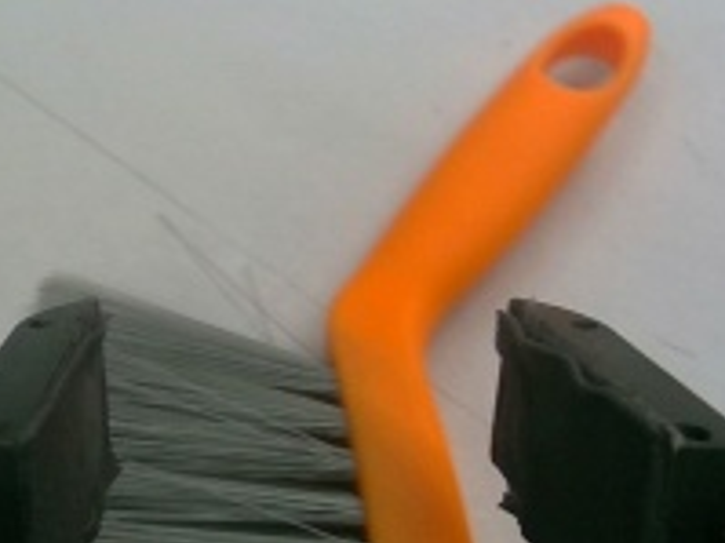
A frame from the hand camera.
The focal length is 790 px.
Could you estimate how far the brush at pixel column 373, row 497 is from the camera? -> 13.3cm
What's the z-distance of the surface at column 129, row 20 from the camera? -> 21.6cm
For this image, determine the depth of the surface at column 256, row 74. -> 20.6cm
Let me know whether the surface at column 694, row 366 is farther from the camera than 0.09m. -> Yep
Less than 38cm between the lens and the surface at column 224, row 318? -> Yep
